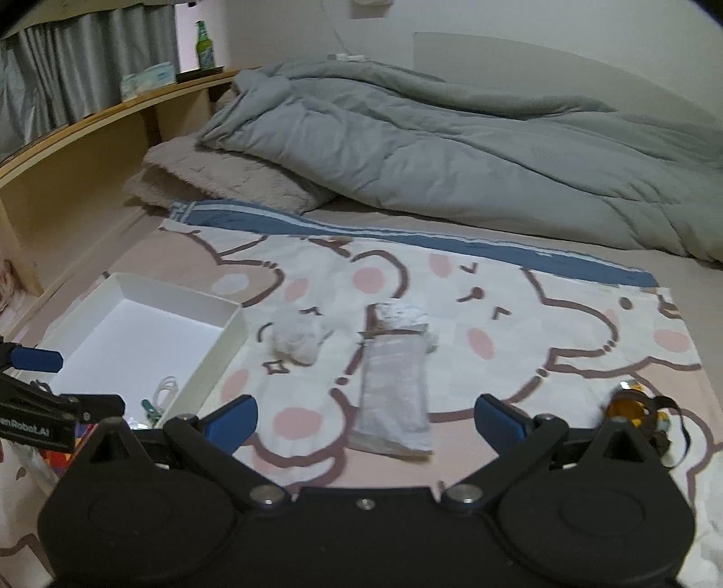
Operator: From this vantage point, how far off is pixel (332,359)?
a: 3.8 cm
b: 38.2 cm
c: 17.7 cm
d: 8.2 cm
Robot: b
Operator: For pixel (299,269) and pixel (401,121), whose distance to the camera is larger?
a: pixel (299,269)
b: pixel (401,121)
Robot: b
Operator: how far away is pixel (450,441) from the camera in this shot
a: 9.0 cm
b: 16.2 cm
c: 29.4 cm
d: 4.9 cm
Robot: c
